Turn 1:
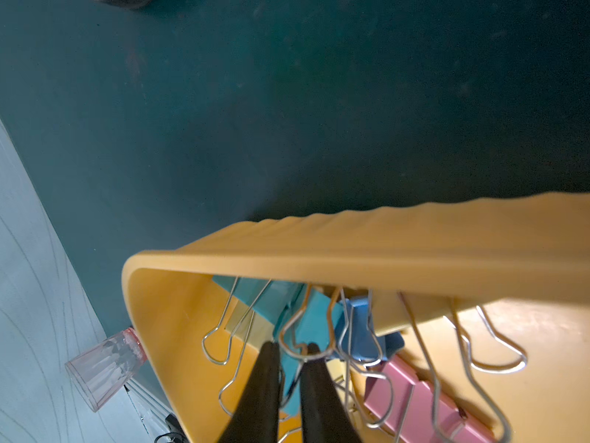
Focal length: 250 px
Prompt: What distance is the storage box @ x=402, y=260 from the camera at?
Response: 44 mm

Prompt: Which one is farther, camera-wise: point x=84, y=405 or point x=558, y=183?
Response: Point x=84, y=405

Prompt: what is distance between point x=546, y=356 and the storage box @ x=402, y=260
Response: 101 mm

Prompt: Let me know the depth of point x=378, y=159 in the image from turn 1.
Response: 105 mm

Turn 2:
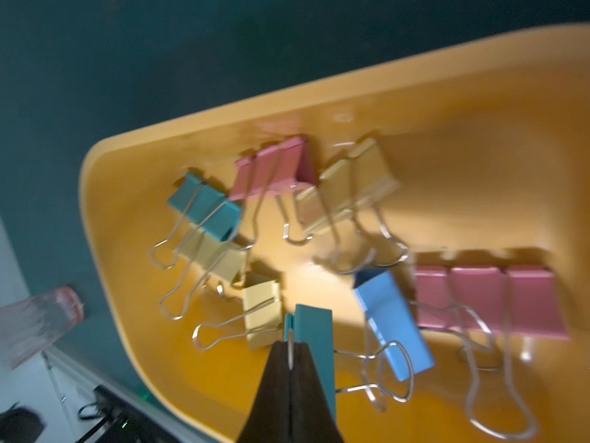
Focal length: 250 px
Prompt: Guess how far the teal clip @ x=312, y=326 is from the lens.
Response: 102 mm

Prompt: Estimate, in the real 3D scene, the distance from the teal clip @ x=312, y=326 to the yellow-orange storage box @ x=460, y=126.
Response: 102 mm

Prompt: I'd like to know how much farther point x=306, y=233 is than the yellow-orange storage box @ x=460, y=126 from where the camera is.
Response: 38 mm

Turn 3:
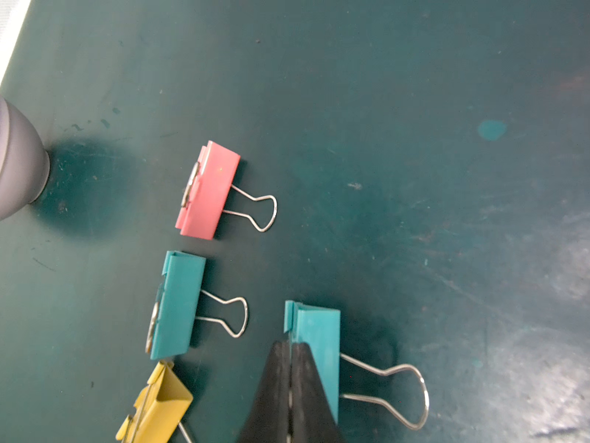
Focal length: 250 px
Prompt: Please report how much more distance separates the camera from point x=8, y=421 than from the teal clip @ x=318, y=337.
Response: 98 mm

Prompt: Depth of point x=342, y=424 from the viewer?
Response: 117 mm

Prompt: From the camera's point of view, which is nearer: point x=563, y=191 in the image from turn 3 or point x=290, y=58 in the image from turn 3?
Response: Point x=563, y=191 in the image from turn 3

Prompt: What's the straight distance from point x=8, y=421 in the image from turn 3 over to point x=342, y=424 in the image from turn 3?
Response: 271 mm

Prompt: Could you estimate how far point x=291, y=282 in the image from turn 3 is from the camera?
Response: 134 mm

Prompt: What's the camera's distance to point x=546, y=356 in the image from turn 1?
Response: 98 mm

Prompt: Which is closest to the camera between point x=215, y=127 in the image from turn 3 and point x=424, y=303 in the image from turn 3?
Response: Point x=424, y=303 in the image from turn 3

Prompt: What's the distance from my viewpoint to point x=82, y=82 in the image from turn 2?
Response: 216 mm

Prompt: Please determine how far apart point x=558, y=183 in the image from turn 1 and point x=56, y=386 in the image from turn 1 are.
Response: 726 mm

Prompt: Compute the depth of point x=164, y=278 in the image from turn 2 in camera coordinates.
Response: 177 mm

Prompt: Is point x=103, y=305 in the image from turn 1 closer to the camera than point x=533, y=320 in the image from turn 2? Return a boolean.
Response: False

